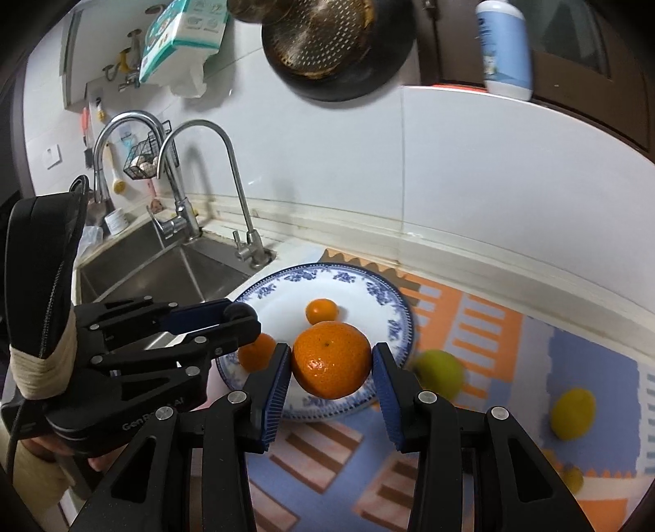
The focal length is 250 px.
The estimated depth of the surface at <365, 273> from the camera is 33 centimeters.
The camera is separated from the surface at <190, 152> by 54 centimeters.
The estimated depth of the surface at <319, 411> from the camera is 19 centimeters.
